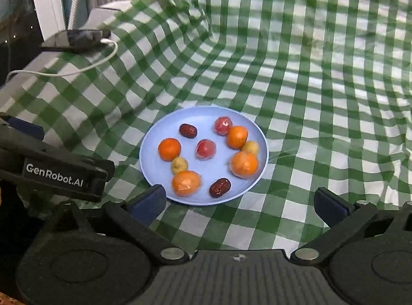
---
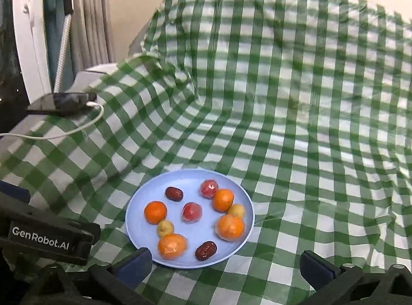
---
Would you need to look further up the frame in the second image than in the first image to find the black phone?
No
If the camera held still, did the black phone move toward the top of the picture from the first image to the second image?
No
